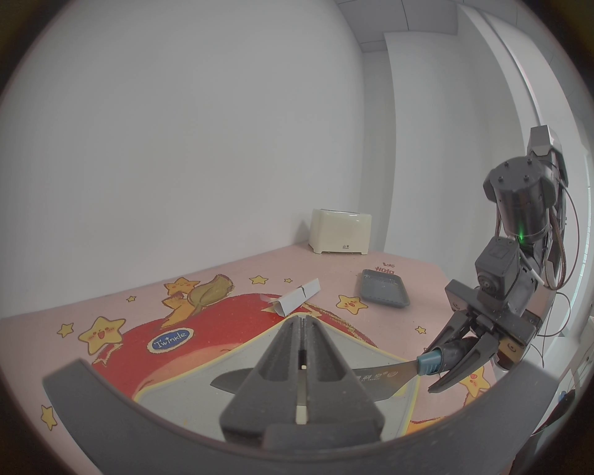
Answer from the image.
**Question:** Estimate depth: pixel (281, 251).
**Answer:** 57.8 centimetres.

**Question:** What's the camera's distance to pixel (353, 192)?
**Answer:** 128.8 centimetres.

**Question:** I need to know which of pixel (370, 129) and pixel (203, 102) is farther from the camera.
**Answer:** Pixel (370, 129).

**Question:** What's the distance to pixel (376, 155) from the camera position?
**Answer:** 136.1 centimetres.

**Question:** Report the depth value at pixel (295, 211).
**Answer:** 66.5 centimetres.

